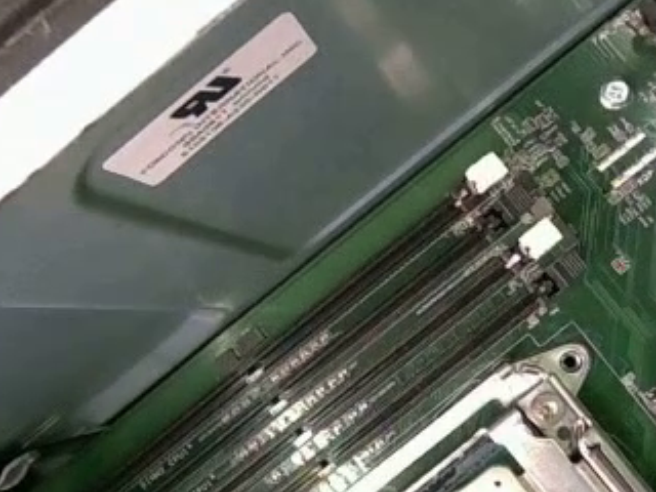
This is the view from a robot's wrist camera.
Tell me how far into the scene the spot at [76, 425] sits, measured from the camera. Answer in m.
I'd say 0.216 m.
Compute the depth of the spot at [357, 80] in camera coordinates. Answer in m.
The camera is 0.136 m from the spot at [357, 80].
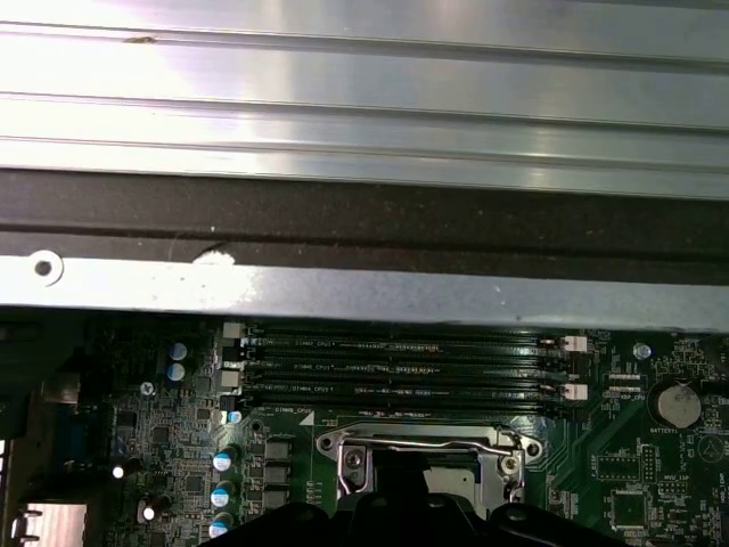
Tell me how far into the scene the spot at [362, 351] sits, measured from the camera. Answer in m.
I'd say 0.207 m.
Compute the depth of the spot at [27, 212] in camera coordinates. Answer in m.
The camera is 0.060 m from the spot at [27, 212].
